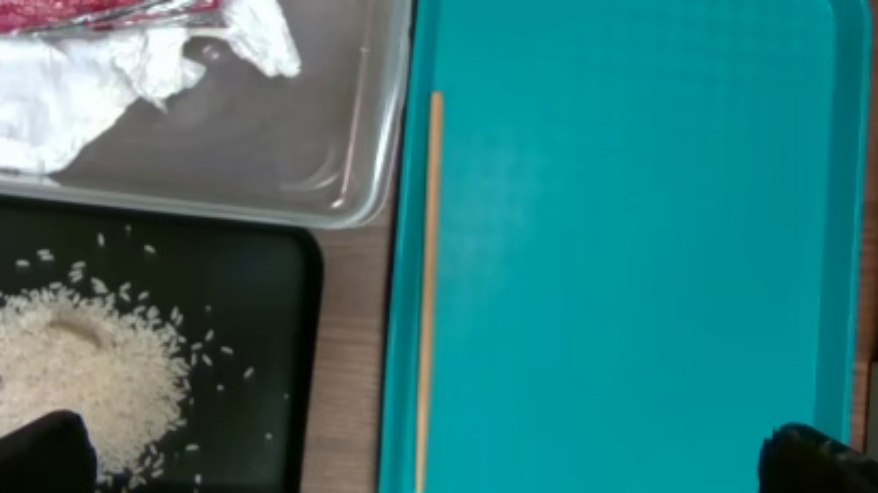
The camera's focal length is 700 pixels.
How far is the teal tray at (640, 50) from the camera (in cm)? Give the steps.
True span ~ 30.4 cm
Opposite edges: (396, 237), (858, 268)
Apparent span = sqrt((858 - 396)**2 + (268 - 237)**2) = 463 px
Distance from the camera = focal length * true span / apparent span = 700 * 30.4 / 463 = 46.0 cm
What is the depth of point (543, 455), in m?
0.433
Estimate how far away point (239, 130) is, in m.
0.410
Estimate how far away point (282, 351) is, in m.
0.410
